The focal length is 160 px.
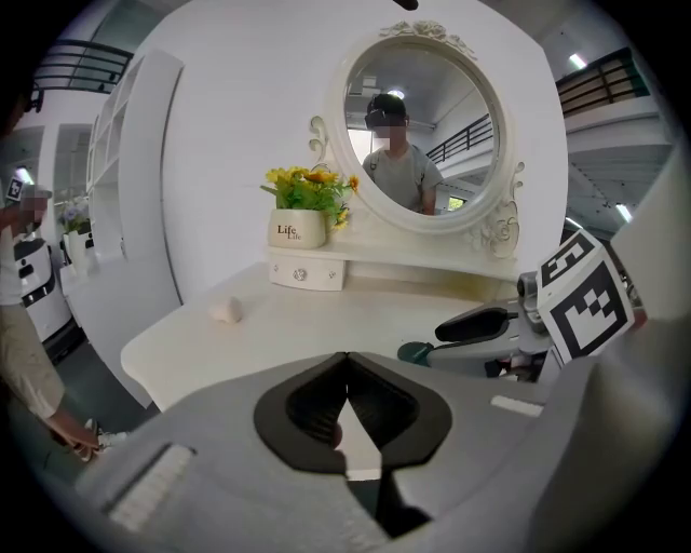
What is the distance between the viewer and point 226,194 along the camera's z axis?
0.484 meters

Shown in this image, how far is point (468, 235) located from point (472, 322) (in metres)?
0.331

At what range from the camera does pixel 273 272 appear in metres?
0.353

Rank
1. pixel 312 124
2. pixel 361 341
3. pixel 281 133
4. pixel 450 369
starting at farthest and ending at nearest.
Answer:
pixel 281 133 → pixel 312 124 → pixel 361 341 → pixel 450 369

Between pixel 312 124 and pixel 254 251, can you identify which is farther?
pixel 254 251

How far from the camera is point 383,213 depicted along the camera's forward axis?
1.260 feet

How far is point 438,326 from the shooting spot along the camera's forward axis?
18.6cm

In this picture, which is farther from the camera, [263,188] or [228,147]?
[228,147]

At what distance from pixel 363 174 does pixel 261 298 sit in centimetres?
36.0

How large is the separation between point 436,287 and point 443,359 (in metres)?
0.320

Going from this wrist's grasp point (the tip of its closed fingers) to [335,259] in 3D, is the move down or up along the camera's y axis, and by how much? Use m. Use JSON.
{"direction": "up", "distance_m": 0.085}

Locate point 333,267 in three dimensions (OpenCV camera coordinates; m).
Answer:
(-0.025, -0.017, 0.334)

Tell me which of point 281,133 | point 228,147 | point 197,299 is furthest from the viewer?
point 228,147

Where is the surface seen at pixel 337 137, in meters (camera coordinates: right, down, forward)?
(-0.019, -0.330, 0.321)

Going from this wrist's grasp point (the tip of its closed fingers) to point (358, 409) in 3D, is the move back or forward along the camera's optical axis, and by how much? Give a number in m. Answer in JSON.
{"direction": "back", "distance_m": 0.022}

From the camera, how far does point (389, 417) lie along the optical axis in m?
0.065

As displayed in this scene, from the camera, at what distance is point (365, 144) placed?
36.1 cm

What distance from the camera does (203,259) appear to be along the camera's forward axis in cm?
61.3

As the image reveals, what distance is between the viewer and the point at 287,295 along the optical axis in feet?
1.065

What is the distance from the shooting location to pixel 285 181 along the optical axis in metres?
0.292

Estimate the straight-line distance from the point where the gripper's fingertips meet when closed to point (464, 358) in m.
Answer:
0.107

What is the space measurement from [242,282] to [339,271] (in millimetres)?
240

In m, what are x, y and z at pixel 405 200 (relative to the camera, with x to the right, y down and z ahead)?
(0.162, -0.203, 0.401)

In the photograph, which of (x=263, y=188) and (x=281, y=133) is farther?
(x=281, y=133)

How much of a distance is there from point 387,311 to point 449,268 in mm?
166

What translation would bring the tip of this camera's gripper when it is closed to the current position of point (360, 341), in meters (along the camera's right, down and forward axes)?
(0.013, 0.041, 0.111)

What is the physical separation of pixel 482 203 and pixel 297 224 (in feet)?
1.525
